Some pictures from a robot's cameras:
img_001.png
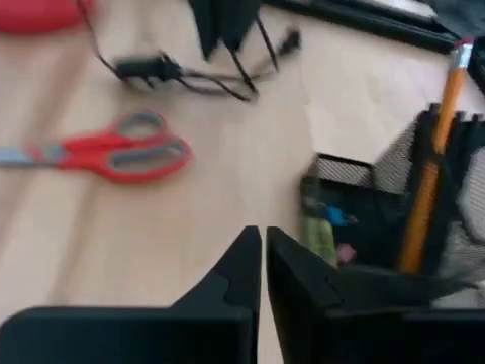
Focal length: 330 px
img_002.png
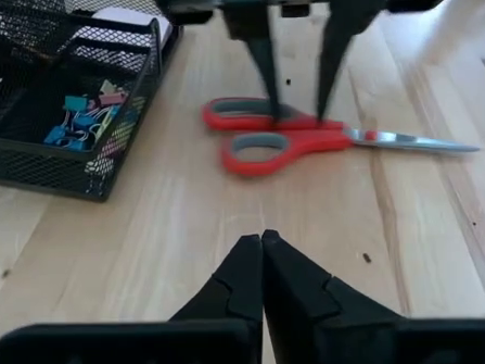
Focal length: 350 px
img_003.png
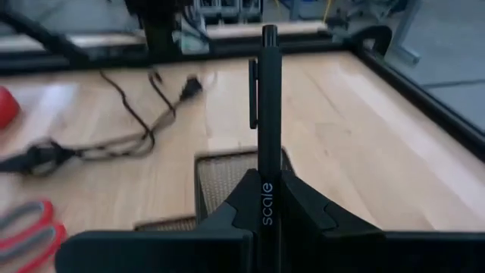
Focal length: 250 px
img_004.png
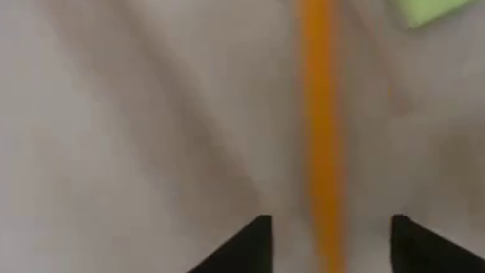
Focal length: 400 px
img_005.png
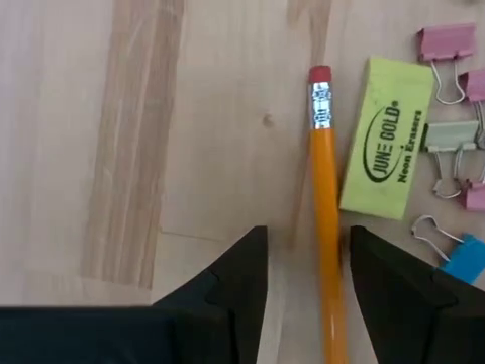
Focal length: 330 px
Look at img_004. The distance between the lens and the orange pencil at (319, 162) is 4.4 inches.
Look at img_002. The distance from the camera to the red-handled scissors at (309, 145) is 9.4 inches.
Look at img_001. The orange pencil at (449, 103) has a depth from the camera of 7.9 inches.
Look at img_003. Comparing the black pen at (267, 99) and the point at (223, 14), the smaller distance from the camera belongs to the black pen at (267, 99).
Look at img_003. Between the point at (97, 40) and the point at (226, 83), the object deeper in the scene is the point at (97, 40).
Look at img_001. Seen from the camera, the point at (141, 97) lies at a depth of 12.2 inches.
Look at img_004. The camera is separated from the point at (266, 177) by 4.5 inches.
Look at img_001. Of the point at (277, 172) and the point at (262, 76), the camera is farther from the point at (262, 76).
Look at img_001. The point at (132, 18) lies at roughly 15.0 inches from the camera.
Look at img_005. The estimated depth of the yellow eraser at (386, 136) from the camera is 3.4 inches.
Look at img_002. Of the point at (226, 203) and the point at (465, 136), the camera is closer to the point at (226, 203).
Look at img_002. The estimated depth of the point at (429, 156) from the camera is 10.1 inches.
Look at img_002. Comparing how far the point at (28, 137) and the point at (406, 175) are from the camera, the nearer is the point at (28, 137).
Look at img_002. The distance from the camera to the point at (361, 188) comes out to 8.9 inches.
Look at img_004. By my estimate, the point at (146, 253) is 5.2 inches from the camera.
